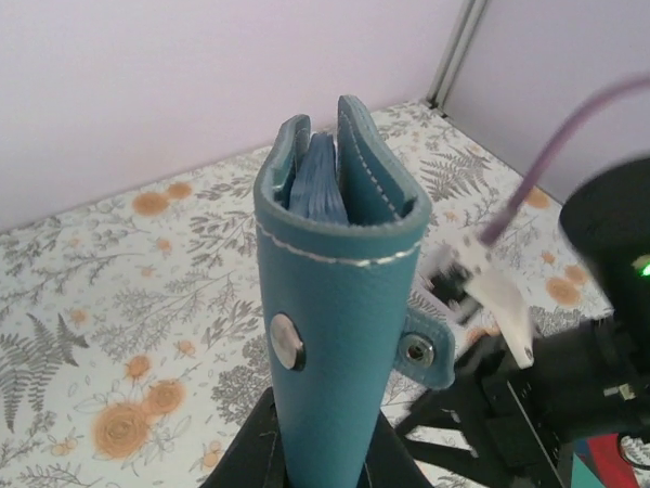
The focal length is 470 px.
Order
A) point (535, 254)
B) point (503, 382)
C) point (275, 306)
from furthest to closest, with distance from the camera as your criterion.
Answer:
1. point (535, 254)
2. point (503, 382)
3. point (275, 306)

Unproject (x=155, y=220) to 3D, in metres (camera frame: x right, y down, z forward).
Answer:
(-0.196, -0.027, 0.533)

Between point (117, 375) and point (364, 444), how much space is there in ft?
1.318

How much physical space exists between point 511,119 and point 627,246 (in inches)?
26.17

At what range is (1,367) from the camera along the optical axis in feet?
1.288

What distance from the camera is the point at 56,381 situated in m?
0.393

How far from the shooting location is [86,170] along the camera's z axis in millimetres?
505

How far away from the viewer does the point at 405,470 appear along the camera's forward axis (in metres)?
0.062

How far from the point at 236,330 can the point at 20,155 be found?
27.3cm

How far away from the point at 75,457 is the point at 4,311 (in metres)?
0.162

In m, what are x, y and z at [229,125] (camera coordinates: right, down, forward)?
(-0.123, -0.152, 0.596)

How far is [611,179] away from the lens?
205 mm

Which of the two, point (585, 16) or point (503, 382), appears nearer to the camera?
point (503, 382)

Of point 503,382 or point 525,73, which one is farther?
point 525,73

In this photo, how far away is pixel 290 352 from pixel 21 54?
1.488ft

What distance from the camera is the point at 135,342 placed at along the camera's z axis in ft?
1.414

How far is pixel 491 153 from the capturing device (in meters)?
0.768

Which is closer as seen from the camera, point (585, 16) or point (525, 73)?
point (585, 16)

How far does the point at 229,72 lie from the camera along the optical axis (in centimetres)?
54.0

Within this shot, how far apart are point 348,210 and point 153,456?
1.230 feet

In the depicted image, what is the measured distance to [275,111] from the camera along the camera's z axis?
0.635 m

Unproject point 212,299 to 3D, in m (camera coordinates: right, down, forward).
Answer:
(-0.115, 0.057, 0.478)

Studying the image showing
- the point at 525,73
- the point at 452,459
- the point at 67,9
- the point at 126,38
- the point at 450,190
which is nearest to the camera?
the point at 452,459
